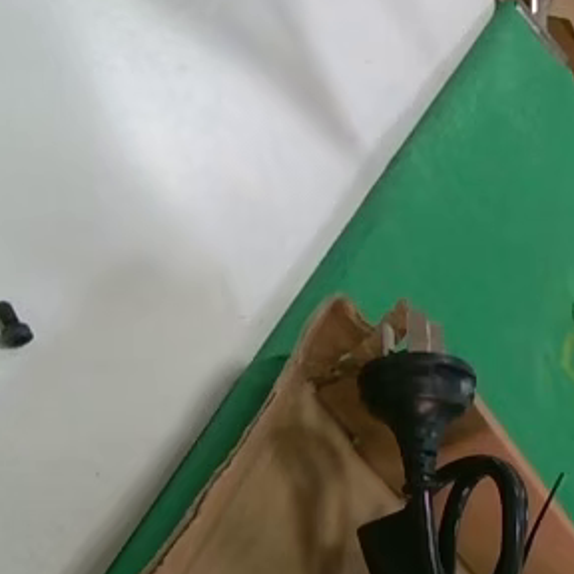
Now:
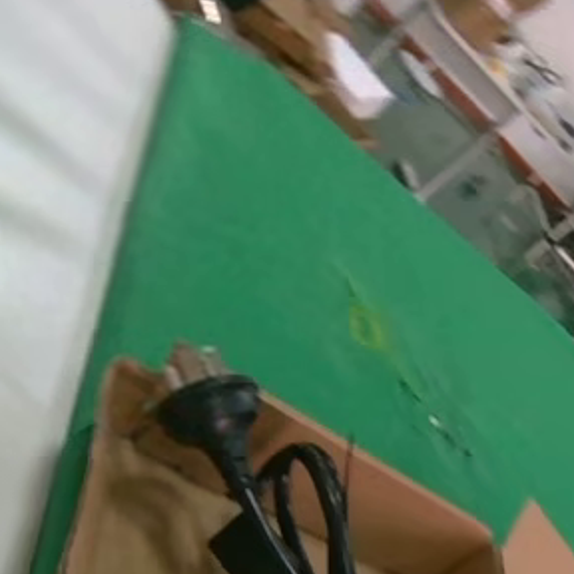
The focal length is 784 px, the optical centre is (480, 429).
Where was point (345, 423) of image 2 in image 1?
[527, 450]
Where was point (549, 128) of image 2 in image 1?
out of view
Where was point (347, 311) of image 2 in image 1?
[565, 336]
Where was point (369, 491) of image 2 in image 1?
[536, 535]
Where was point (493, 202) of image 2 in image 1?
out of view
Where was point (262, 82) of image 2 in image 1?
[558, 85]
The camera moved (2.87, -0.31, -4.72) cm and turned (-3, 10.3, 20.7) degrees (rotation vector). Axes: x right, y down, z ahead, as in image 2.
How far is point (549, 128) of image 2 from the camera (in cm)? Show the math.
In image 1: out of view, so can't triangulate
Depth ≈ 287.3 cm
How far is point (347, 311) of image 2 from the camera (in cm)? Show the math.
In image 1: (565, 336)
Lens distortion: small
Corrected for the turn = (565, 336) rotated by (3, -10.3, -20.7) degrees = (381, 296)
Parallax in x = 381 - 347 = 34 px
Pixels from centre = 381 - 480 = -99 px
Depth = (focal length * move right - pixels from centre * move ahead) / parallax = (784 * 2.87 - (-99) * (-4.72)) / 34 = (2250.08 - 467.28) / 34 = 1782.8 / 34 = 52.4 cm
